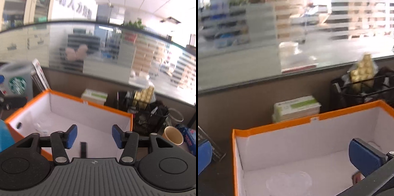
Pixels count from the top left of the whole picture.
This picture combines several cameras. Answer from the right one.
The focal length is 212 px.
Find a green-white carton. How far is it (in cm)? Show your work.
Pixel: (297, 109)
Opposite edges: (273, 112), (320, 103)
Size in the image = √((320 − 273)² + (112 − 103)²) = 48 px
Real size ≈ 10.7 cm
Distance from the camera = focal length × real size / size in the image = 212 × 10.7 / 48 = 47.3 cm
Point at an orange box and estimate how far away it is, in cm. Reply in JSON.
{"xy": [309, 120], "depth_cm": 36.5}
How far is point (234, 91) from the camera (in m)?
0.452
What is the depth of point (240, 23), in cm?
40.7
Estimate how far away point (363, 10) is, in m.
0.473
